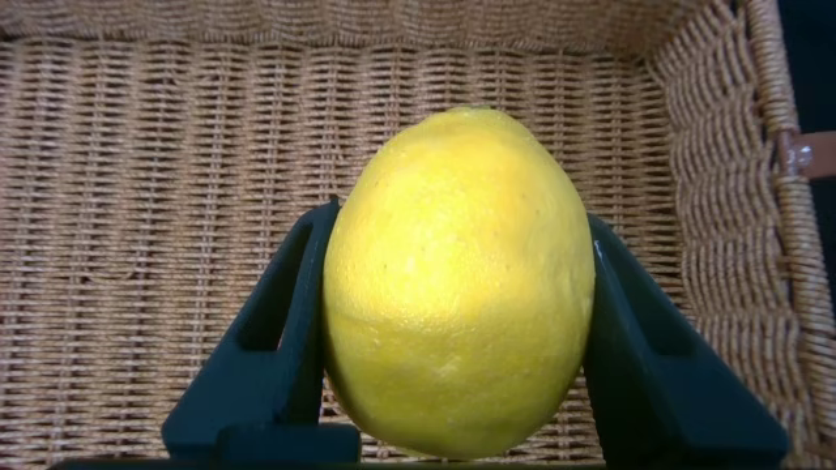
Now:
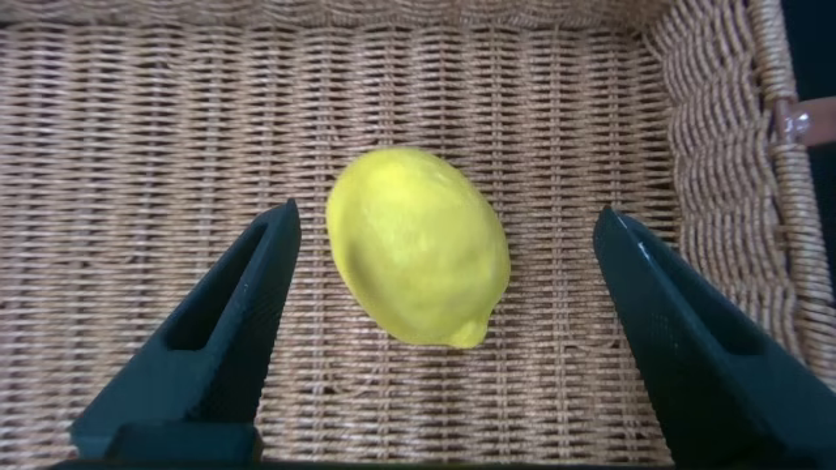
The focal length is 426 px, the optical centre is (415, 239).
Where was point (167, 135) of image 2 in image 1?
[172, 151]
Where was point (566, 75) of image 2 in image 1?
[570, 98]
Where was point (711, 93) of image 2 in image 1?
[713, 121]
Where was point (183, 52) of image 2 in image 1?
[190, 69]
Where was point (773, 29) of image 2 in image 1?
[776, 62]
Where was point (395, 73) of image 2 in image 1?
[400, 94]
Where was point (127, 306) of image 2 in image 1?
[126, 323]
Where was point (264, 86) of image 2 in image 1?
[270, 104]
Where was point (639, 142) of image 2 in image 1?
[641, 167]
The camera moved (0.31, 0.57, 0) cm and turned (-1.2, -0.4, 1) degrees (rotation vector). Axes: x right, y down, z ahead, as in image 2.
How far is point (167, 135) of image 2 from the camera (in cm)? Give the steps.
In image 1: (172, 151)
Lens distortion: small
Corrected for the turn = (172, 151) rotated by (1.2, 0.4, -1) degrees = (173, 146)
Disparity in y = 146 - 135 = 11 px
Pixels from centre = 146 - 239 = -93 px
Depth = (focal length * move down - pixels from centre * move ahead) / disparity = (426 * 0.57 - (-93) * 0) / 11 = (242.82 - 0) / 11 = 242.82 / 11 = 22.1 cm
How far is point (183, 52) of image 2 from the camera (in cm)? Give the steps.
In image 1: (190, 69)
Lens distortion: small
Corrected for the turn = (190, 69) rotated by (1.2, 0.4, -1) degrees = (189, 63)
Disparity in y = 63 - 52 = 11 px
Pixels from centre = 63 - 239 = -176 px
Depth = (focal length * move down - pixels from centre * move ahead) / disparity = (426 * 0.57 - (-176) * 0) / 11 = (242.82 - 0) / 11 = 242.82 / 11 = 22.1 cm
